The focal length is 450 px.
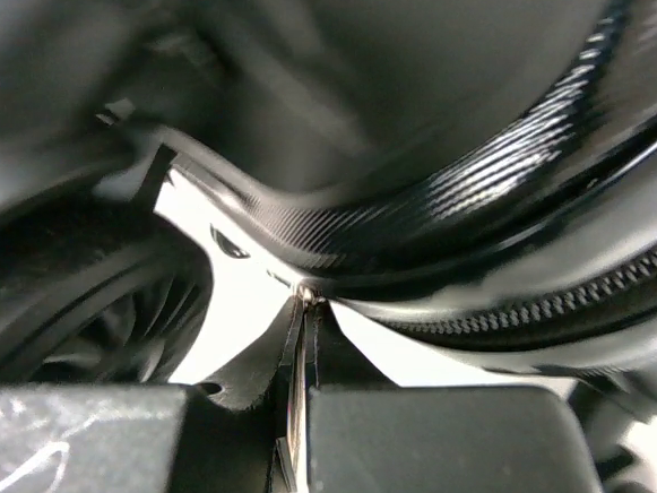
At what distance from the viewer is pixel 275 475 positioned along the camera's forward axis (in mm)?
62

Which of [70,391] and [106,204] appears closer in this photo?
[70,391]

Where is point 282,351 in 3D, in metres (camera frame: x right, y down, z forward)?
(-0.010, 0.022, 0.097)

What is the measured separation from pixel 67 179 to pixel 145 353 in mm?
55

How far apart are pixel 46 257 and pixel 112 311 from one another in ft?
0.061

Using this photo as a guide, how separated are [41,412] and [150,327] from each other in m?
0.092

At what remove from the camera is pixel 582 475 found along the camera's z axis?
0.031m

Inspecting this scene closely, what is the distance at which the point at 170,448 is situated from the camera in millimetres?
32

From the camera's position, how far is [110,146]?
9.5 cm

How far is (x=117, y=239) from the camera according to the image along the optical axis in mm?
100

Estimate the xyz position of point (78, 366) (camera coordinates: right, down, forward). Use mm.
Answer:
(-57, 27, 102)

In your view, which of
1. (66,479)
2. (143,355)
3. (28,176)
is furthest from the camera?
(143,355)

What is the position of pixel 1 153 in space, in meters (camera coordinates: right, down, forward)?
(-0.059, -0.017, 0.081)

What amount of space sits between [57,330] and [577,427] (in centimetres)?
9.2

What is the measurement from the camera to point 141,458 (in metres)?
0.031

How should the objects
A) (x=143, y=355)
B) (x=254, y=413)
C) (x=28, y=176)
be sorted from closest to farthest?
(x=254, y=413) → (x=28, y=176) → (x=143, y=355)

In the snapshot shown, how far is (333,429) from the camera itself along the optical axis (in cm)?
3.3

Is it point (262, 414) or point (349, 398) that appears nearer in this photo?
point (349, 398)

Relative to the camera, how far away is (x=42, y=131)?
0.084 meters

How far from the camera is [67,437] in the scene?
3.2 cm

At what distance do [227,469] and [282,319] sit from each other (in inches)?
2.87

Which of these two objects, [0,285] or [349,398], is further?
[0,285]
